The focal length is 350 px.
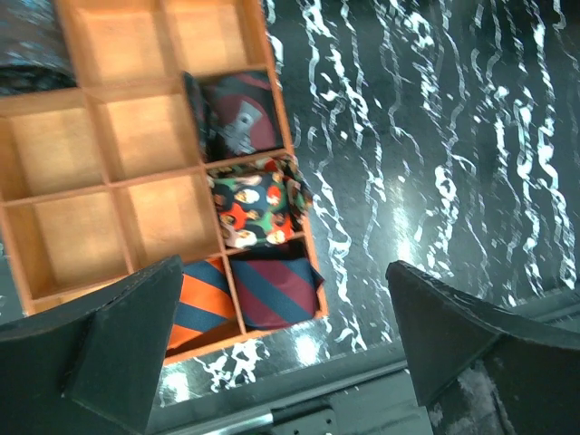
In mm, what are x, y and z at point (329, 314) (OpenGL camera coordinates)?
(45, -111, -416)

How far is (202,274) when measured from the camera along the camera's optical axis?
0.317 meters

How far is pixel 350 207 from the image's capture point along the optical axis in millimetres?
417

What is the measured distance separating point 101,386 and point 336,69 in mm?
400

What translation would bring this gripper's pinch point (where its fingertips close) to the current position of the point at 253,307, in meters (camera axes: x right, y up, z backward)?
(-0.033, -0.061, -0.179)

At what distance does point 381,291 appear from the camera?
43.2 cm

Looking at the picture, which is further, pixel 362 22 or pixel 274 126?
pixel 362 22

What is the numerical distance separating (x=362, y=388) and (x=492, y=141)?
0.360m

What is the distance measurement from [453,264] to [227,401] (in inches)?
12.71

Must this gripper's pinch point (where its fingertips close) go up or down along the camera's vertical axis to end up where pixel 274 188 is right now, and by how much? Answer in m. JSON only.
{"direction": "up", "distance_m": 0.048}

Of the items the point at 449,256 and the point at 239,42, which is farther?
the point at 449,256

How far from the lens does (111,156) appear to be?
343mm

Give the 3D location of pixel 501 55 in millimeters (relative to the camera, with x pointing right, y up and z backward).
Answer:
(279, 219, -463)

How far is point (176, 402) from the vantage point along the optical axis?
0.376 m

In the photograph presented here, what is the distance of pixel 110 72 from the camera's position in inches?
13.56

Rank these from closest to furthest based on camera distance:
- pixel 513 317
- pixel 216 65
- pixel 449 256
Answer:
pixel 513 317
pixel 216 65
pixel 449 256

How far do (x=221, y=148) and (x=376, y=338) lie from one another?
0.292m

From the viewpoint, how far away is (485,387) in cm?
7.6

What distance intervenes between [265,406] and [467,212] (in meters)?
0.347

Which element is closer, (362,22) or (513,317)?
(513,317)

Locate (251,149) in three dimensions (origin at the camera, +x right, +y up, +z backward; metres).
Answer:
(-0.035, 0.062, -0.309)

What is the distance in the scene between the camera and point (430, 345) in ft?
0.352

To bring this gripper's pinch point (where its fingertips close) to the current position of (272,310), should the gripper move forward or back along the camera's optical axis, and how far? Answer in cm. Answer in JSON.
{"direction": "forward", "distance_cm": 17.4}

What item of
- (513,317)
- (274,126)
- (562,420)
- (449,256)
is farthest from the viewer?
(449,256)

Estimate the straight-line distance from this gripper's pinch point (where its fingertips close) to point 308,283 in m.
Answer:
0.192

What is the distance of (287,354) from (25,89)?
0.368m

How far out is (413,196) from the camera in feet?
1.437
